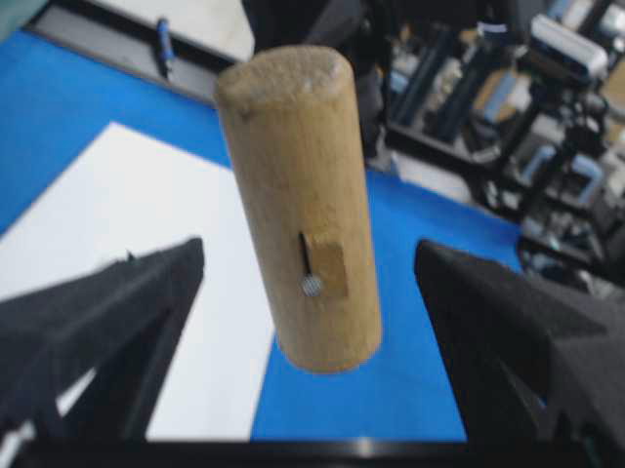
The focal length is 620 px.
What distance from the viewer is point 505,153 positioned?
38.18 inches

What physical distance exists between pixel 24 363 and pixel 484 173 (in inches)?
37.17

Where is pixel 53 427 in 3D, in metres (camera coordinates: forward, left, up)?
(0.091, 0.037, -0.029)

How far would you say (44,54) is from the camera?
732mm

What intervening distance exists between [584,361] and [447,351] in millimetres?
52

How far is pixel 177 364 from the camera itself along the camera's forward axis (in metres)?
0.452

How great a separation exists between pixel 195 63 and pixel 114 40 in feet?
0.376

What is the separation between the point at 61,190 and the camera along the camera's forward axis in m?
0.551

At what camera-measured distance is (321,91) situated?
7.00 inches

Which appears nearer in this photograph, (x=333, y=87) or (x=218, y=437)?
(x=333, y=87)

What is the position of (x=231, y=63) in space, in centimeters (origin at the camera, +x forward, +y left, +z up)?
(91.5, 10.4, 24.6)

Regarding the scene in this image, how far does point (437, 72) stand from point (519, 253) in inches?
48.51

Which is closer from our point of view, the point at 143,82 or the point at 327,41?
the point at 327,41

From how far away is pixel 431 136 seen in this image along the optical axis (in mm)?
2022

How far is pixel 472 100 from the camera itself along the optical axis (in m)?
1.924

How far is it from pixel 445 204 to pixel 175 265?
28.17 inches

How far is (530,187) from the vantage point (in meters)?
0.904

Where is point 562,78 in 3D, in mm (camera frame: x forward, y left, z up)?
(578, -242, 142)

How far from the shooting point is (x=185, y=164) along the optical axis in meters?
0.663

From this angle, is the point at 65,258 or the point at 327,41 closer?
the point at 327,41

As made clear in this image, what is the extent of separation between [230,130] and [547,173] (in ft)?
2.591

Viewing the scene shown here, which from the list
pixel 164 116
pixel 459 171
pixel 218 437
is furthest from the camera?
pixel 459 171

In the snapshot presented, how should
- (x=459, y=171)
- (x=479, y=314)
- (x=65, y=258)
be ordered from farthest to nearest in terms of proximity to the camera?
(x=459, y=171), (x=65, y=258), (x=479, y=314)
